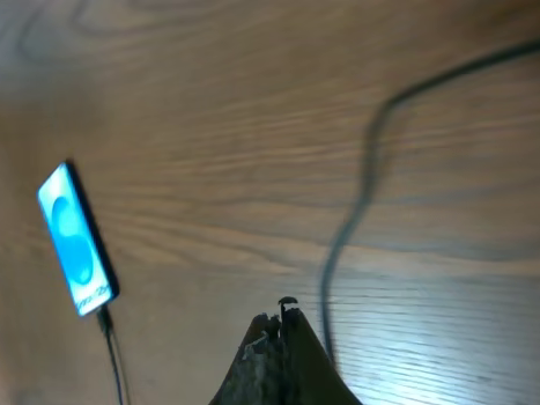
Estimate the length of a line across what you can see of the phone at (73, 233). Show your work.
True span ≈ 15.6 cm
Endpoints: (51, 173), (100, 306)
Apparent span = sqrt((100 - 51)^2 + (306 - 173)^2) = 142 px
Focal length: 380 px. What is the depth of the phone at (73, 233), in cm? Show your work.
Distance from the camera = focal length * true span / apparent span = 380 * 15.6 / 142 = 41.7 cm
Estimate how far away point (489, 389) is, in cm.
20.9
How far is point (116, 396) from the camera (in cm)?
39.6
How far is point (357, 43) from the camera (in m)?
0.233
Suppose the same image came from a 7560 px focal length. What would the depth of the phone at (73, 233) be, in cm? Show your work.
Distance from the camera = focal length * true span / apparent span = 7560 * 15.6 / 142 = 830.5 cm
